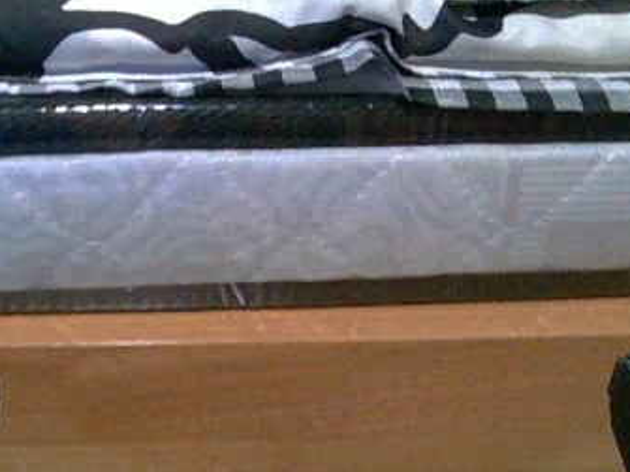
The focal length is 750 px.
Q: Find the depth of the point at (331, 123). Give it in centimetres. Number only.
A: 26.8
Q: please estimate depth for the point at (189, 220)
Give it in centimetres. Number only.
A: 27.0
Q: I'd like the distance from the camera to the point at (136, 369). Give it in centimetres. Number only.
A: 26.7
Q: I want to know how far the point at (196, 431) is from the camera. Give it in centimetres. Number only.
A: 28.6
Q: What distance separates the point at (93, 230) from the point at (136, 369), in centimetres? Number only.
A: 5.3
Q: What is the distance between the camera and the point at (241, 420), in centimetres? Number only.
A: 28.7
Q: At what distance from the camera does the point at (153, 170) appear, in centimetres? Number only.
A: 25.8
